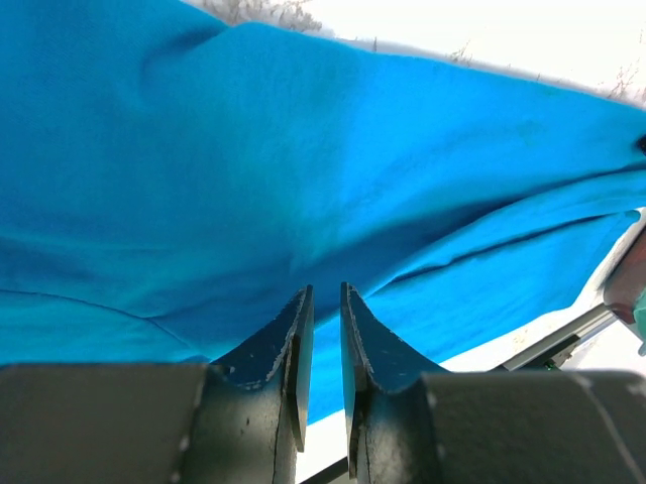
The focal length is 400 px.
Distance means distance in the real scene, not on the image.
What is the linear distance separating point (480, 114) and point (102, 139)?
0.148 m

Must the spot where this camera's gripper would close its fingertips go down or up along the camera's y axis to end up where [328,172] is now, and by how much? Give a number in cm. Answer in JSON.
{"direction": "up", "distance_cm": 4.4}

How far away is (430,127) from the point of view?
162 mm

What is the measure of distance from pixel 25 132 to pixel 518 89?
0.606ft

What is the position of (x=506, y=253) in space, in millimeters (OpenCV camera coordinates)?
(118, 7, 261)

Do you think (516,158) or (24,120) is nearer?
(24,120)

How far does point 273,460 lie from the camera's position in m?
0.068

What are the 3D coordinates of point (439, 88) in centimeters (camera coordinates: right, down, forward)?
(4.3, -6.0, 15.1)

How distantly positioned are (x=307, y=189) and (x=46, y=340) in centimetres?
9.5

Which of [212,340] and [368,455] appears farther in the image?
[212,340]

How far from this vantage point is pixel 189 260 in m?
0.132

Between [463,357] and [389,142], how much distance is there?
27.6 cm

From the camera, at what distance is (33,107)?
0.285 feet

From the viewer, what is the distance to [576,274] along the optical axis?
1.244ft

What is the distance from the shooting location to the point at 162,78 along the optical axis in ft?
0.317

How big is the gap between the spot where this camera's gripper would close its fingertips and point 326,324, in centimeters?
4.3

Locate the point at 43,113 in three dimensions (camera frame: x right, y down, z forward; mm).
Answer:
(-64, -29, 88)

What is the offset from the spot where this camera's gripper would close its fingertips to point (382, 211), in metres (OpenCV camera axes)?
(0.025, -0.033, 0.027)

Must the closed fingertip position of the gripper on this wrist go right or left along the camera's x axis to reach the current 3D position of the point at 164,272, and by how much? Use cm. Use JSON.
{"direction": "left", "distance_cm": 5.2}

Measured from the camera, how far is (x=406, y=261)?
201 mm

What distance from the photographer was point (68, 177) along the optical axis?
9.7 cm

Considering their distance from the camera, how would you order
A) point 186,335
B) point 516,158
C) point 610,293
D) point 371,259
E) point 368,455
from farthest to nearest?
point 610,293
point 516,158
point 371,259
point 186,335
point 368,455

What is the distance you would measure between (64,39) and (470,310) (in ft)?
0.899

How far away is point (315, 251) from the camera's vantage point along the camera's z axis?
165 millimetres

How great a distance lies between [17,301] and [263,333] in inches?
2.71

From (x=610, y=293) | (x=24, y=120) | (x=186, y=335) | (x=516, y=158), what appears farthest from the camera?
(x=610, y=293)

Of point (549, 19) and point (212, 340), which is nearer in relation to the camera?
point (212, 340)
